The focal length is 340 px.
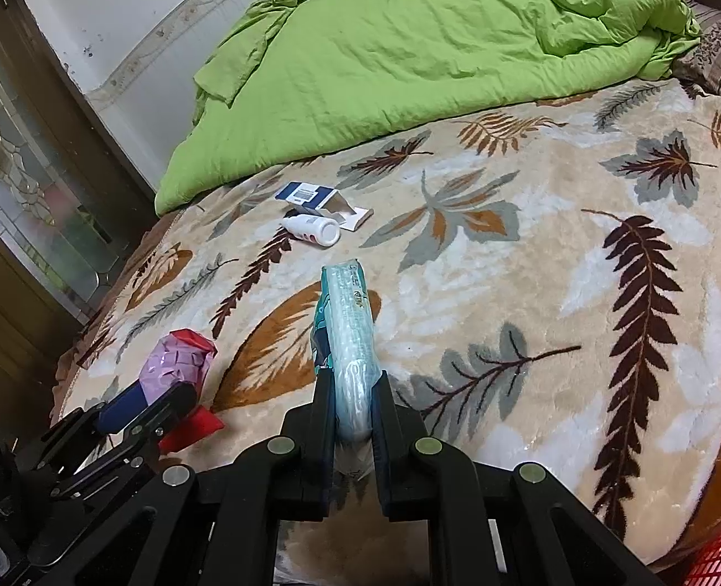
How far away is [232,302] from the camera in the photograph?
35.5 centimetres

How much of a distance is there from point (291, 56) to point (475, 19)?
371 mm

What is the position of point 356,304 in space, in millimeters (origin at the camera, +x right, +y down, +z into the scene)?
(-2, 4, 124)

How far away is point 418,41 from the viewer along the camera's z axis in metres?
0.492

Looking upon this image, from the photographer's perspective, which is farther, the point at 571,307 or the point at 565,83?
the point at 565,83

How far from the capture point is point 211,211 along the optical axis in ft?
1.951

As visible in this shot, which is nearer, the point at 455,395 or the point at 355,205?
the point at 455,395

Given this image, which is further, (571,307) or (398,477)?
(571,307)

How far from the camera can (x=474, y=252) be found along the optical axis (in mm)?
260

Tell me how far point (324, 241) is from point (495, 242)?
17.7 centimetres

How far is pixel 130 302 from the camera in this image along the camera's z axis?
0.506 metres

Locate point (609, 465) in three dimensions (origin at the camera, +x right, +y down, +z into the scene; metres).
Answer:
(0.126, 0.086, 0.120)

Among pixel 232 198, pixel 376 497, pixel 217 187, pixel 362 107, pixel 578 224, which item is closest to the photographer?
pixel 376 497

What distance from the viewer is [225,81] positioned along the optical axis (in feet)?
2.001

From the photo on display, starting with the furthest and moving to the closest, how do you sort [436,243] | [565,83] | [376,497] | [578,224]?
1. [565,83]
2. [436,243]
3. [578,224]
4. [376,497]

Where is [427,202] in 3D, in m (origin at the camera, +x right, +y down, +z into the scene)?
(0.070, -0.094, 0.339)

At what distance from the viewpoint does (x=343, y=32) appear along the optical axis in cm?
53.3

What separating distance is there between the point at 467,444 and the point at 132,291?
2.050ft

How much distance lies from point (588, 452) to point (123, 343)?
547 mm

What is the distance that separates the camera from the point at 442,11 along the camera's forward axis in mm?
471

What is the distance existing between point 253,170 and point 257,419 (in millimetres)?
535

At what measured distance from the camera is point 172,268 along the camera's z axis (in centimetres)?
50.3

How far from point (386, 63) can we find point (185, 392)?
613 mm
